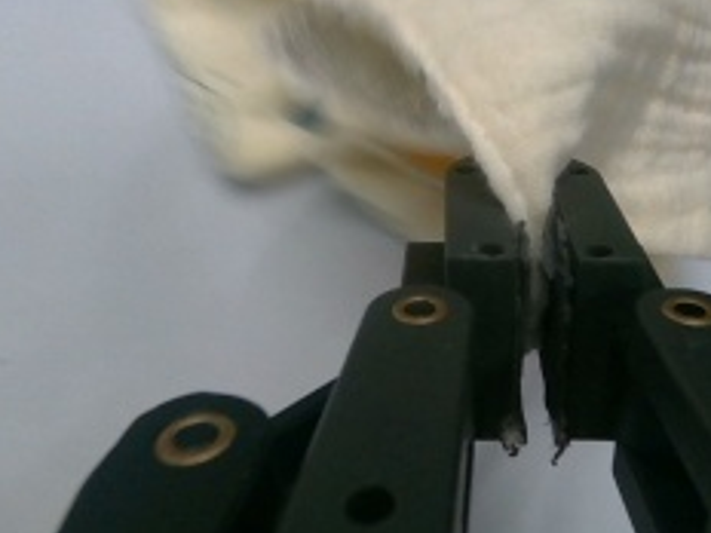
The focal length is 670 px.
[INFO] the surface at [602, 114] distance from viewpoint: 0.121 m
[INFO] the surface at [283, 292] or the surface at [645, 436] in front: the surface at [645, 436]
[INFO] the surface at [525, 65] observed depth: 0.113 m
